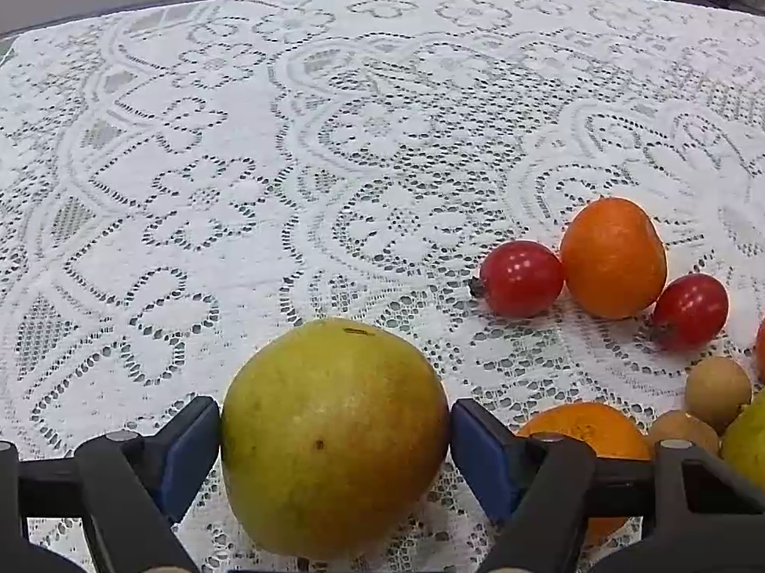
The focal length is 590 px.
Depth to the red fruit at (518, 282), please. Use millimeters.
Approx. 211 millimeters
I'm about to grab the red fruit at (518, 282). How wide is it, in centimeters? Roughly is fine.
Approx. 3 centimeters
